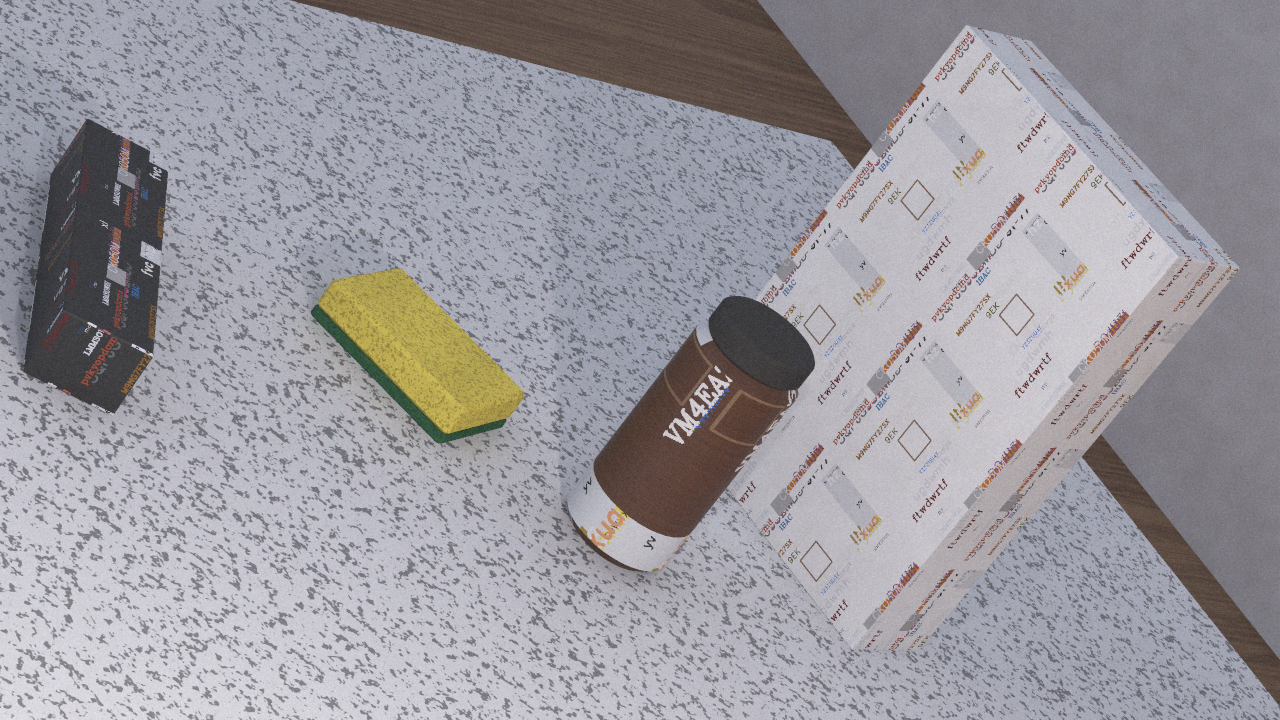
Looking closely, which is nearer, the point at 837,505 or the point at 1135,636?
the point at 837,505

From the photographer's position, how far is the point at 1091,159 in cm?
176.8

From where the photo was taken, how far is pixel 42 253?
165.6 cm

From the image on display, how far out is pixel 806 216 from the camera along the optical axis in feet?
7.493

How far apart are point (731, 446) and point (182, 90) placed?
385 mm

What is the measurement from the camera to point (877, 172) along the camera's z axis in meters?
1.851

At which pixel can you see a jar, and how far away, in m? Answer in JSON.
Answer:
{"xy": [690, 434], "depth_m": 1.719}

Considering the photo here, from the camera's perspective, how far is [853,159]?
478.2 cm

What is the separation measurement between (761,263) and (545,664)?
22.94 inches

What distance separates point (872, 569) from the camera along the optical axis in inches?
72.26

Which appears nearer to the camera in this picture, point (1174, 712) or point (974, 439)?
point (974, 439)

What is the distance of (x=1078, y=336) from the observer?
1.763 metres

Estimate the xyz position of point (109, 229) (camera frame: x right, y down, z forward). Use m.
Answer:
(-0.248, -0.061, 1.639)

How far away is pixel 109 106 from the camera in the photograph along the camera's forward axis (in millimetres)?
1824

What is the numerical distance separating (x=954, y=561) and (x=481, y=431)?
0.260 meters

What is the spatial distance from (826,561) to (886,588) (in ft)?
0.137

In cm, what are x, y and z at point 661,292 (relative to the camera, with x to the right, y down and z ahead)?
(1.3, -4.0, 205.4)
